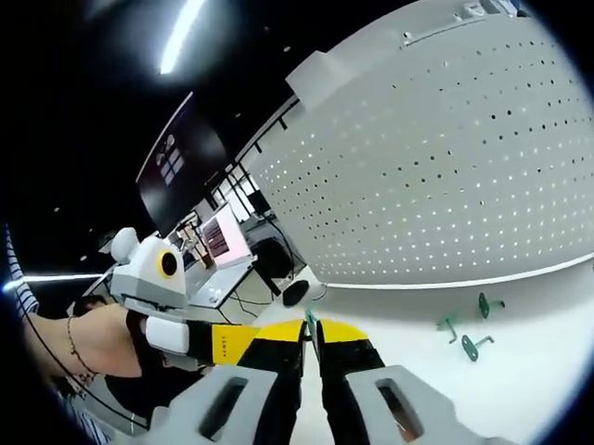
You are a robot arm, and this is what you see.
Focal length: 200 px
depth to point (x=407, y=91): 17 cm
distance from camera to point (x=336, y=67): 207 cm
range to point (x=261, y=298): 244 cm
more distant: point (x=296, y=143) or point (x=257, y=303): point (x=257, y=303)
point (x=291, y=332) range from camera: 8 cm
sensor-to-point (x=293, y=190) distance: 39 cm
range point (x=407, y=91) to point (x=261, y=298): 263 cm
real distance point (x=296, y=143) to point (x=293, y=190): 10 cm
